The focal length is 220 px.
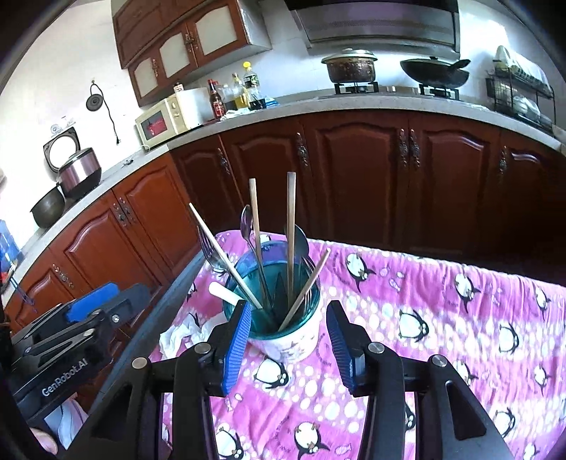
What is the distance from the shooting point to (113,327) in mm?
100

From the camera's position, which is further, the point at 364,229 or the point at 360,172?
the point at 364,229

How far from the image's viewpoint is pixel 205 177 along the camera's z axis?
1.10 meters

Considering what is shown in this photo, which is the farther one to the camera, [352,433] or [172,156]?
[172,156]

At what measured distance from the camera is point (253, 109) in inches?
35.96

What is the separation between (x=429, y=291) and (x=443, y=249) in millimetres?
769

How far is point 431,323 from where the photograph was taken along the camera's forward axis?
0.897 feet

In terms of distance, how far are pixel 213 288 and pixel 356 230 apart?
0.87 metres

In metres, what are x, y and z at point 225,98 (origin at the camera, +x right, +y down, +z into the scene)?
(-0.350, -0.901, 1.019)

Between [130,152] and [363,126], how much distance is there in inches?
61.95

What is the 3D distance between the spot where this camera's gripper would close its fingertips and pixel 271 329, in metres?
0.18

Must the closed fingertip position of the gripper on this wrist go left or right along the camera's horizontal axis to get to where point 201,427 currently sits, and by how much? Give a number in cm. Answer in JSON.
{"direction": "left", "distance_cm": 2.4}

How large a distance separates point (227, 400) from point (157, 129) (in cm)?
159.7

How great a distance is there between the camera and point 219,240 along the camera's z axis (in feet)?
1.69

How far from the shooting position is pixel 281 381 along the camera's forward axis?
0.902 feet

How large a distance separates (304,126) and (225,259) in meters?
0.71

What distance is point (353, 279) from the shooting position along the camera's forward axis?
351mm

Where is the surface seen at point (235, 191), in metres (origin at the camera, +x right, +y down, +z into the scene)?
(-0.258, -0.312, 1.089)

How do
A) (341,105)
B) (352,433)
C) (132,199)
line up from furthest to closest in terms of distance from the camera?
1. (132,199)
2. (341,105)
3. (352,433)

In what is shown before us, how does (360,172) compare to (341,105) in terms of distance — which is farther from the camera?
(360,172)

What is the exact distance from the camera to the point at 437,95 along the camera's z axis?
0.61 meters

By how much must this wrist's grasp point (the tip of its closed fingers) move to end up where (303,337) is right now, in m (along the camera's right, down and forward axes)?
(0.020, 0.063, 0.111)

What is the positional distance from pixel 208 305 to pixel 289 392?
232 mm

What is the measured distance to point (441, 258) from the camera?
877mm

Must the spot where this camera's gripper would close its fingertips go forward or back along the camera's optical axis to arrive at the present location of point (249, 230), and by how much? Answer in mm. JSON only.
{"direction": "forward", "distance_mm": 145}

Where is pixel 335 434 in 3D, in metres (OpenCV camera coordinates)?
(0.064, 0.231, 0.199)

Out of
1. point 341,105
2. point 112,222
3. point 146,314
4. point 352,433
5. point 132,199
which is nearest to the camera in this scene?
point 352,433
